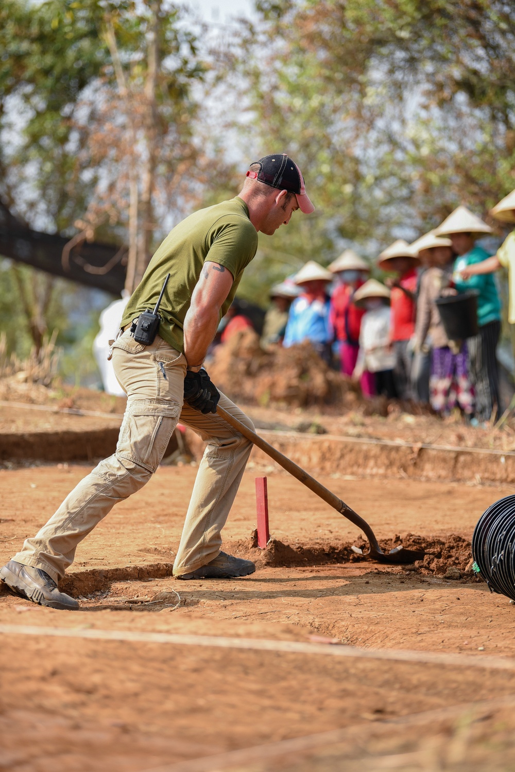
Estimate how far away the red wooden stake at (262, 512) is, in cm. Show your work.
Edges: (261, 477), (264, 548)
Actual size: about 37.9 cm
Size in the image = sqrt((264 - 261)^2 + (548 - 477)^2) = 71 px
Focal length: about 1530 px
Distance = focal length * actual size / size in the image = 1530 * 37.9 / 71 = 816.7 cm
